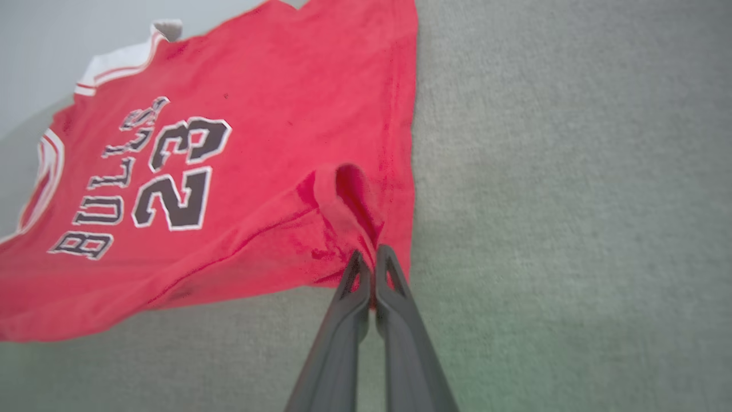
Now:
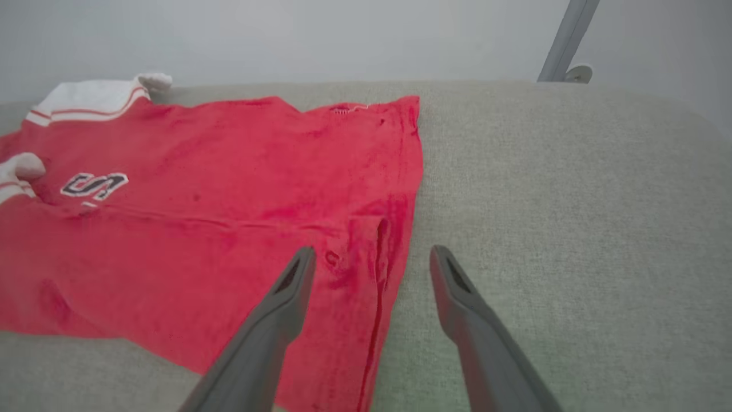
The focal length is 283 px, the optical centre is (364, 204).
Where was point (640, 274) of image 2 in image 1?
[645, 45]
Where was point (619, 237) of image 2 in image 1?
[621, 20]
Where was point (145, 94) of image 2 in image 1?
[164, 37]
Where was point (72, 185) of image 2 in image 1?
[125, 122]
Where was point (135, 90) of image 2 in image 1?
[155, 37]
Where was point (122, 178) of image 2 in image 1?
[162, 104]
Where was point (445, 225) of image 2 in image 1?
[443, 56]
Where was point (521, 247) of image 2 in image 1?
[519, 52]
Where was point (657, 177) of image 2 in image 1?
out of view
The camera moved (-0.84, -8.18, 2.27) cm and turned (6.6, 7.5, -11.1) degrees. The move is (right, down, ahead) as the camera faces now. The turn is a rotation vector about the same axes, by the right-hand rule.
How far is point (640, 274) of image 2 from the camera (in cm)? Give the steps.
Match in image 1: (645, 45)
Lens distortion: too large to triangulate
Estimated depth ≈ 15.6 cm
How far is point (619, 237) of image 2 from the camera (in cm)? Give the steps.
Match in image 1: (621, 20)
Lens distortion: too large to triangulate
Estimated depth ≈ 16.9 cm
